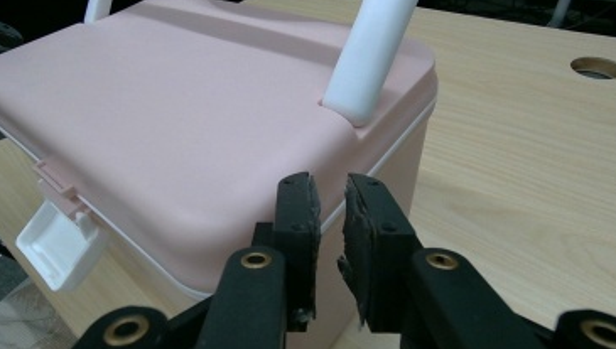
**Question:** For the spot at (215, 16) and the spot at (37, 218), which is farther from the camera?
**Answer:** the spot at (215, 16)

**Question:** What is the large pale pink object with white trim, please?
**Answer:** A lidded storage box

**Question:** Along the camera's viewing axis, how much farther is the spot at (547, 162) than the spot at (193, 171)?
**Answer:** roughly 0.221 m

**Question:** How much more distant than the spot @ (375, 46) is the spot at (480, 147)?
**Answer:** roughly 0.211 m

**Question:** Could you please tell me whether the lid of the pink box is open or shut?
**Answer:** Shut

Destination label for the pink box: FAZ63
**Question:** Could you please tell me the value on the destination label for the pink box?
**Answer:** FAZ63

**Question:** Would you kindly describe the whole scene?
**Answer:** A pale pink lidded box with white trim and a white latch sits on a light wood-grain table. The black jaws of a gripper reach in from the bottom of the view, close to one corner of the box. A round hole is visible in the tabletop on the right, and the background is dark.

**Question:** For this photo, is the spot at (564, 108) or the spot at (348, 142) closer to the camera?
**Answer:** the spot at (348, 142)

